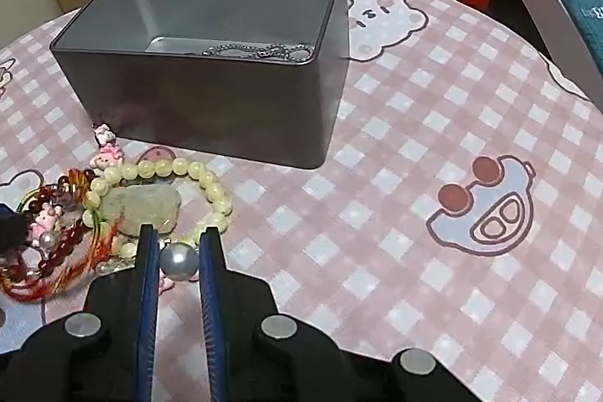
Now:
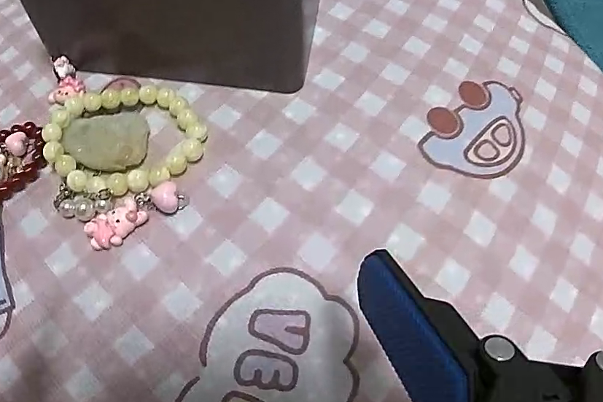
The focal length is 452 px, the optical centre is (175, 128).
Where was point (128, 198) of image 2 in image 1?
hidden
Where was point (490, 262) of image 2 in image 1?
[483, 338]
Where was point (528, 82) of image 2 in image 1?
[543, 155]
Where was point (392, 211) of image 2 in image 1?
[396, 288]
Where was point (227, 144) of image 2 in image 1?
[249, 219]
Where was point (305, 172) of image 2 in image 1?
[318, 248]
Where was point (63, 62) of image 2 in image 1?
[103, 130]
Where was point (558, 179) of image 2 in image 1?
[562, 256]
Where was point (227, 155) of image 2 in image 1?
[249, 229]
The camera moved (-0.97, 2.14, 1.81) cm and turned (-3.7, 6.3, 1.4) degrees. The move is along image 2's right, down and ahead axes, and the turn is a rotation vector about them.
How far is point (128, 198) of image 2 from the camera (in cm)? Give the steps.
In image 1: hidden, so can't triangulate
Depth by eye ≈ 18.2 cm
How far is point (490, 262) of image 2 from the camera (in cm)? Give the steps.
In image 1: (483, 338)
Lens distortion: too large to triangulate
Depth by eye ≈ 13.5 cm
